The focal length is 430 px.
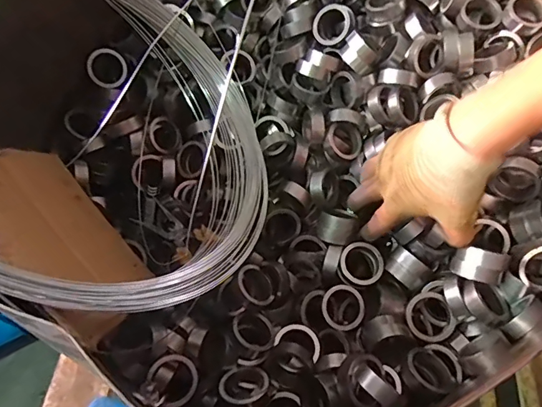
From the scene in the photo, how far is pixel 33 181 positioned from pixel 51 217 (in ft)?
0.134

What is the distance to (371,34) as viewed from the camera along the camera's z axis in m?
0.497

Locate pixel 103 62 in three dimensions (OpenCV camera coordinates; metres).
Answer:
(-0.201, -0.169, 0.525)

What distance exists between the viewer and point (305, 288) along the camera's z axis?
47.1 cm

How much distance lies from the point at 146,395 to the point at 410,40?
438 mm

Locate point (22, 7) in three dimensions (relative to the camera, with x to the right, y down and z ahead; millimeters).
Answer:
(-240, -189, 425)

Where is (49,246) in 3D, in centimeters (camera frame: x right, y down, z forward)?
(-17.7, 3.4, 35.1)

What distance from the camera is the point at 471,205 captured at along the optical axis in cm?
33.4

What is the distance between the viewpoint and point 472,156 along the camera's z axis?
1.005 feet

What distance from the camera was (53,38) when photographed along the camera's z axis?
46.3cm

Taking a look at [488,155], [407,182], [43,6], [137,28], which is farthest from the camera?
[137,28]

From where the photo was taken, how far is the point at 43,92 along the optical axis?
45.9 centimetres

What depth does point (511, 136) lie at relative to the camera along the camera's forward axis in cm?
29.5

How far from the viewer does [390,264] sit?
1.408ft

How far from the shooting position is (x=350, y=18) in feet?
1.599

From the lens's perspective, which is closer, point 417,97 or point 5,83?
point 5,83

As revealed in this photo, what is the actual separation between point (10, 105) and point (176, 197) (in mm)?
189

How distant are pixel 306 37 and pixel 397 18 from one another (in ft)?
0.345

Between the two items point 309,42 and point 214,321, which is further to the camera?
point 309,42

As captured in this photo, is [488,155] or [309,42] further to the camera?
[309,42]

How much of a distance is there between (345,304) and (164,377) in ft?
0.657

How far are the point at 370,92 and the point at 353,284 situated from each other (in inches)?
8.36

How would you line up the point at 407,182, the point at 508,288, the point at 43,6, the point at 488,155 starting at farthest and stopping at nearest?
the point at 43,6
the point at 508,288
the point at 407,182
the point at 488,155
